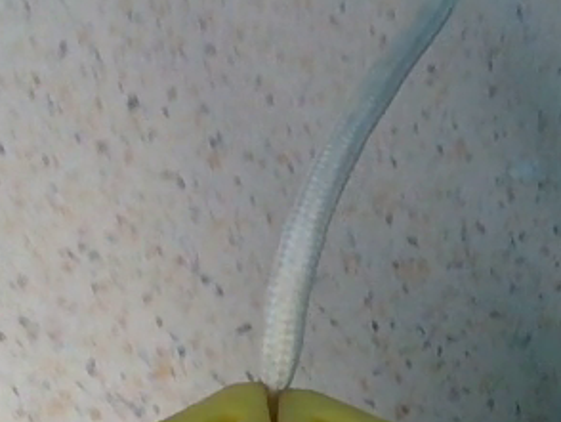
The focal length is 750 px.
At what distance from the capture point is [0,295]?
20.2cm

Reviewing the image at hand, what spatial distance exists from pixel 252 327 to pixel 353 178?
52 millimetres

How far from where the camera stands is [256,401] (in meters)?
0.087

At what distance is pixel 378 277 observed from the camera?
0.213 m

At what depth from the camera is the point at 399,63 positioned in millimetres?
227

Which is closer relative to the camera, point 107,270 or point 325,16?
point 107,270

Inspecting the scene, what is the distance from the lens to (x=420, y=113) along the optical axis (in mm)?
226

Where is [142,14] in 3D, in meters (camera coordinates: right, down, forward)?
(-0.043, -0.061, 0.226)

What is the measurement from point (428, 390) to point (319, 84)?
3.66 inches

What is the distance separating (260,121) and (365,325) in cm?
6.6

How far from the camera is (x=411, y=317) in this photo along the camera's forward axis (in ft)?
0.691

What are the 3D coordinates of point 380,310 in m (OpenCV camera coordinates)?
(0.028, 0.027, 0.210)

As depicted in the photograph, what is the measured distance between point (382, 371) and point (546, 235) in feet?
0.207

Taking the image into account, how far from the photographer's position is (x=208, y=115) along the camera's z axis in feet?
0.722

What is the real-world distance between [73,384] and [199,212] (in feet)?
0.185

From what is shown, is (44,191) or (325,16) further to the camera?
(325,16)

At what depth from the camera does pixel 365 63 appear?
229 mm

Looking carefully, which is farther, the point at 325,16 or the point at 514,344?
the point at 325,16

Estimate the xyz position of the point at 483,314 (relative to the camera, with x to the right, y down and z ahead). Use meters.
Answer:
(0.057, 0.029, 0.213)

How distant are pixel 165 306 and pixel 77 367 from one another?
0.028 metres

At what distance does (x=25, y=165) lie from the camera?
0.694ft
